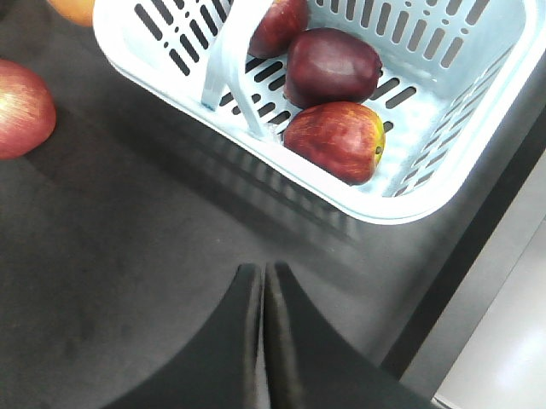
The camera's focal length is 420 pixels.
Q: Looking at this photo, is pixel 60,302 or pixel 226,37 farther from where the picture was taken?
[1] pixel 226,37
[2] pixel 60,302
A: [2]
Q: Can you tell me which is farther away, pixel 472,84 or pixel 211,59?
[1] pixel 472,84
[2] pixel 211,59
A: [1]
Q: which is nearer, pixel 244,341 or pixel 80,175
[1] pixel 244,341
[2] pixel 80,175
A: [1]
Q: Please compute the straight-line distance between pixel 211,59 and pixel 472,84.
[1] 221 millimetres
[2] 125 millimetres
A: [1]
Q: Depth estimate for pixel 109,192, please.
[1] 431 millimetres
[2] 707 millimetres
[3] 160 millimetres
[4] 263 millimetres
A: [1]
Q: Find the real distance, not the image one, between pixel 244,341 and pixel 109,192.
[1] 384 millimetres
[2] 589 millimetres
[3] 250 millimetres
A: [1]
